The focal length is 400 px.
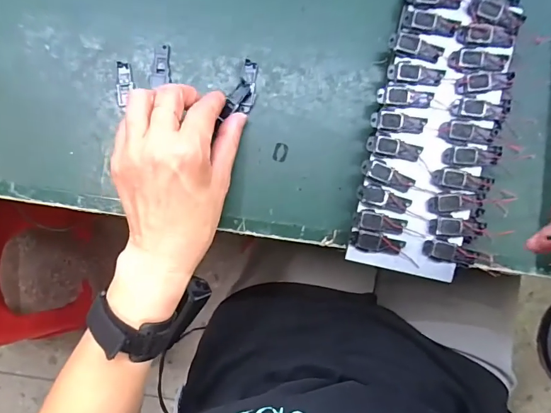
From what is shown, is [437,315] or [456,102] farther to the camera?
[437,315]

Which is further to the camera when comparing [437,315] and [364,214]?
[437,315]

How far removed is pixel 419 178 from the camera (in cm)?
31.6

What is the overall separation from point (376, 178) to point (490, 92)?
0.102 meters

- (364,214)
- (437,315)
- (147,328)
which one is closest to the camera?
(147,328)

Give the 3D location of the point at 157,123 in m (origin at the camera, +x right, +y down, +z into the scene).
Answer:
(-0.081, -0.055, 0.272)

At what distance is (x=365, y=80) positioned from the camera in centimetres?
33.5

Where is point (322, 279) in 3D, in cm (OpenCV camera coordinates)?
(5.4, 8.8, 47.7)

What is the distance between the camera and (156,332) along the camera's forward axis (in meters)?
0.280

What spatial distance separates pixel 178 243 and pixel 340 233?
132mm

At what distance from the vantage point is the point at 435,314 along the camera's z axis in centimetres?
44.1

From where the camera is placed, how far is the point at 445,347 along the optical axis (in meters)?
0.431

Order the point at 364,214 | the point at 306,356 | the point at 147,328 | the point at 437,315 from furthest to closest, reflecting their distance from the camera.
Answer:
the point at 437,315, the point at 306,356, the point at 364,214, the point at 147,328

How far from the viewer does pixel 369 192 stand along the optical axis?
31.2 centimetres

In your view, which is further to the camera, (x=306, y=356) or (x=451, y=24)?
(x=306, y=356)

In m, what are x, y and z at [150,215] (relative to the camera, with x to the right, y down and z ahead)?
(-0.087, 0.007, 0.270)

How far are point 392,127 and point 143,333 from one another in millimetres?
237

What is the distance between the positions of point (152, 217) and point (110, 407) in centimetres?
14.7

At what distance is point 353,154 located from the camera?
33.0cm

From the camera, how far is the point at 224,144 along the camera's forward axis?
0.993 feet

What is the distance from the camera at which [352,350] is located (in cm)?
38.5

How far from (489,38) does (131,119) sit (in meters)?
0.259

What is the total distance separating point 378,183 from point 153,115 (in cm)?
16.9
